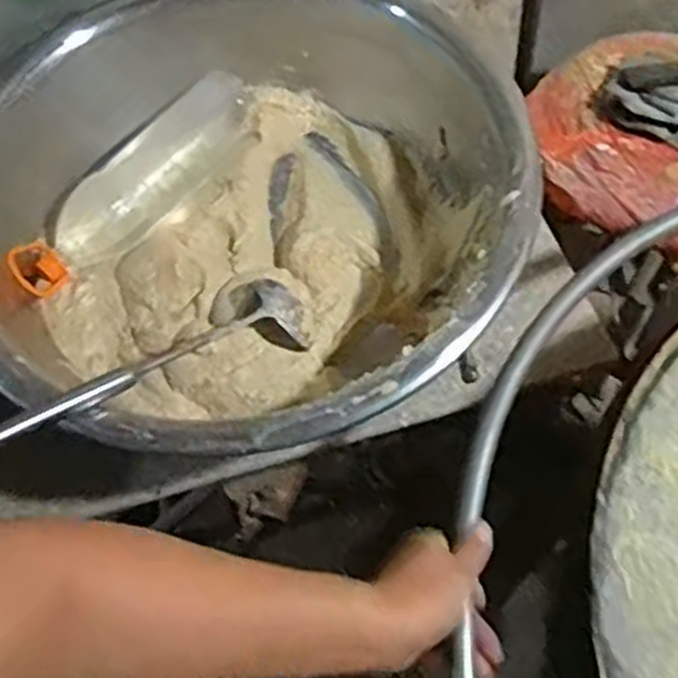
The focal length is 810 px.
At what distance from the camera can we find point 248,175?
98.7 cm

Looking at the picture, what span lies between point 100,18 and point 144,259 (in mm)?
300

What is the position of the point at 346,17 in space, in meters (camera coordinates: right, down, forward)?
(0.009, -0.395, 0.957)

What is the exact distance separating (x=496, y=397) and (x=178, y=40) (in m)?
0.61

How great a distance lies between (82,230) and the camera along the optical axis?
922mm

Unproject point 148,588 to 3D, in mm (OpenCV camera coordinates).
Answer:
(-99, 126, 433)

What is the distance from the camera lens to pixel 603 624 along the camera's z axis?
1.832 feet

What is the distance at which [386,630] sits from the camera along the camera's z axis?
50.1cm

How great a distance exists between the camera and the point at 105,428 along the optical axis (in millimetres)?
679

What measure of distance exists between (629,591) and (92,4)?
32.55 inches

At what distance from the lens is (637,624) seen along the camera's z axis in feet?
1.84

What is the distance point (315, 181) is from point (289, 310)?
9.38 inches

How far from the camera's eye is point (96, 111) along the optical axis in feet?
3.19

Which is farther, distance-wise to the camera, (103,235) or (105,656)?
(103,235)

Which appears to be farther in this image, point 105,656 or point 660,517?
point 660,517

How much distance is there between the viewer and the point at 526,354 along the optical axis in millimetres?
667

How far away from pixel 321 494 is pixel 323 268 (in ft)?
1.96

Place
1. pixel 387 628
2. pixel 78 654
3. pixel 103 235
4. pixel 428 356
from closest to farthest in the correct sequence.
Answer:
1. pixel 78 654
2. pixel 387 628
3. pixel 428 356
4. pixel 103 235

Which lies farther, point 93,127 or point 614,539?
point 93,127

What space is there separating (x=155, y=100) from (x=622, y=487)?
0.71m

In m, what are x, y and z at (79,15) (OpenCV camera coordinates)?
(-0.311, -0.388, 0.924)

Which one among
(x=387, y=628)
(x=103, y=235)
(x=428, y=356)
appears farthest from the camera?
(x=103, y=235)

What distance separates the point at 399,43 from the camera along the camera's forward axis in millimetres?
956
